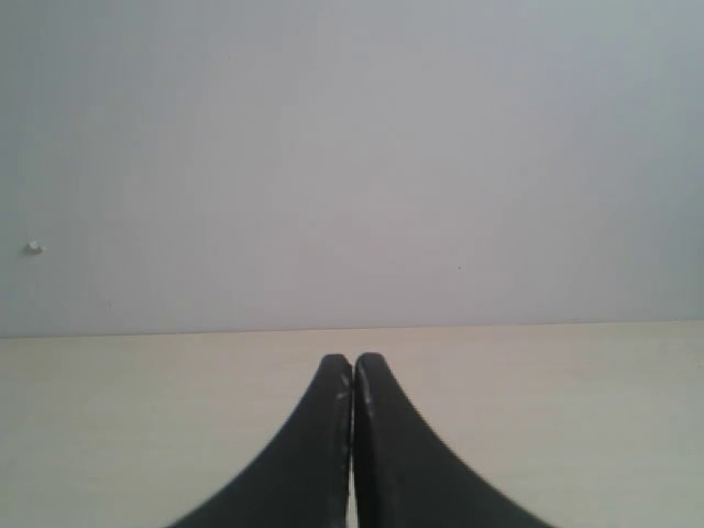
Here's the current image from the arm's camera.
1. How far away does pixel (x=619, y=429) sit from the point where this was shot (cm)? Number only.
48.8
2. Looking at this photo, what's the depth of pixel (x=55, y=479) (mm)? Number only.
458
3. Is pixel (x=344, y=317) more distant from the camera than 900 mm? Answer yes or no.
no
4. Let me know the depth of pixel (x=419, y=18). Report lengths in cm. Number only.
56.8
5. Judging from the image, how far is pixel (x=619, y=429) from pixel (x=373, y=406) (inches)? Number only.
18.9
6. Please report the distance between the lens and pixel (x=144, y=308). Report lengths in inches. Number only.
27.8
